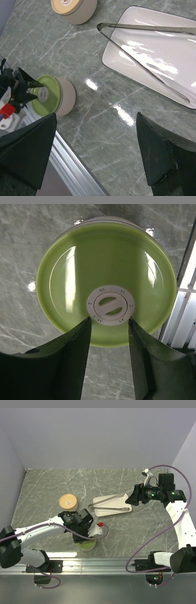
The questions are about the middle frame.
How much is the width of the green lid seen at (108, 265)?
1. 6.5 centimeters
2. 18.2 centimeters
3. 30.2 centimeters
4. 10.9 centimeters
4.
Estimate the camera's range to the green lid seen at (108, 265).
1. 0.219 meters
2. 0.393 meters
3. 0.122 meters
3.
